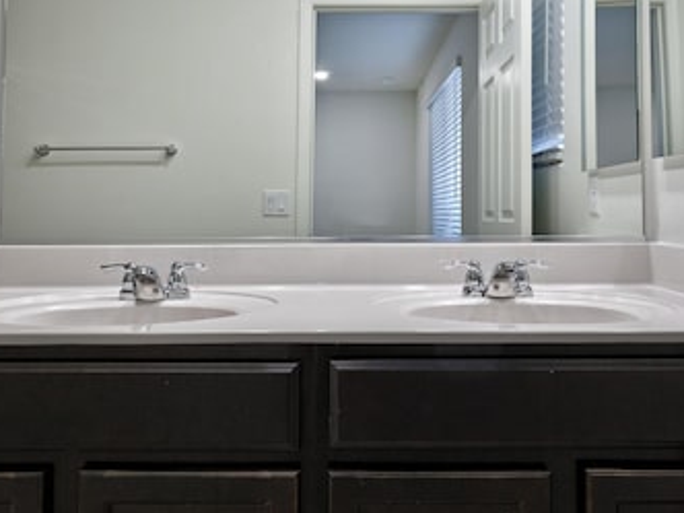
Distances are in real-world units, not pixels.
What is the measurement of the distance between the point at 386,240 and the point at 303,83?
1.36ft

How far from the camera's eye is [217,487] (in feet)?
3.42

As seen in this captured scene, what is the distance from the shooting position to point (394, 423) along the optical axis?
3.42 ft

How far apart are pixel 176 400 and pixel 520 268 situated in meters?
0.74

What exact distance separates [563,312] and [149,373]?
0.81 meters

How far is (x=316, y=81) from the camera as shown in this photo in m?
1.72

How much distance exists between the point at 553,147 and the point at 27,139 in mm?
1228

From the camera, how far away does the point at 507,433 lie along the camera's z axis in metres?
1.03

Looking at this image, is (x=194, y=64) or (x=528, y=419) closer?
(x=528, y=419)

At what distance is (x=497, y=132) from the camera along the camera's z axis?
1691 mm

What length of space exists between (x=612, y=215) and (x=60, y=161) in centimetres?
130

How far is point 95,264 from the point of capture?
1.69 meters

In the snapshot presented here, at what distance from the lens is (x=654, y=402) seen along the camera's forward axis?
1.01 meters

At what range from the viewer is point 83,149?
5.73ft

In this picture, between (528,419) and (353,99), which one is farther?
(353,99)

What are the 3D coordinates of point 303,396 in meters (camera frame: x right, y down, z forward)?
(-0.05, 0.21, 1.07)

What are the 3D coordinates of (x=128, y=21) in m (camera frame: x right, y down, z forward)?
(-0.49, -0.55, 1.75)

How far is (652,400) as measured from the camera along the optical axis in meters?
1.01

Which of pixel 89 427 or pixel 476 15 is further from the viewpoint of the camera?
pixel 476 15

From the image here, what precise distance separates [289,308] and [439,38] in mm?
783

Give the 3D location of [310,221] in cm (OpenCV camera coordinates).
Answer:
(-7, -8, 171)
